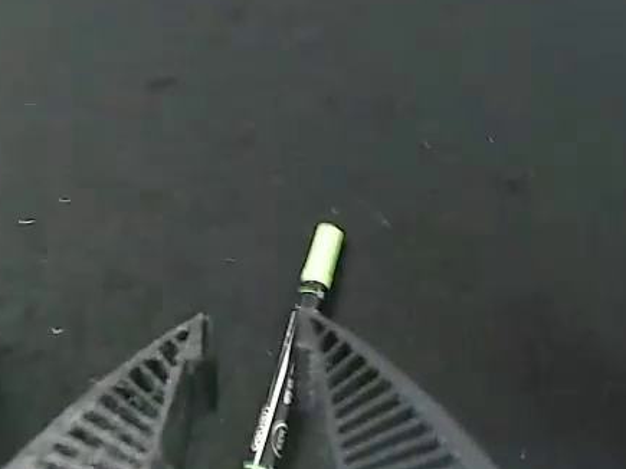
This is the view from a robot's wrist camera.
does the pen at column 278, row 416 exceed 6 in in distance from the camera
Yes.
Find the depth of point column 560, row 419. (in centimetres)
Close to 21.2 cm.
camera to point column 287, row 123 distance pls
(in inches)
11.4 in, roughly.
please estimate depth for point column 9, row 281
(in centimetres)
I'd say 26.7 cm.
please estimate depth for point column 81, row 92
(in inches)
Close to 12.5 in.
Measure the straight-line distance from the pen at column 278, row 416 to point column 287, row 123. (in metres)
approx 0.134 m
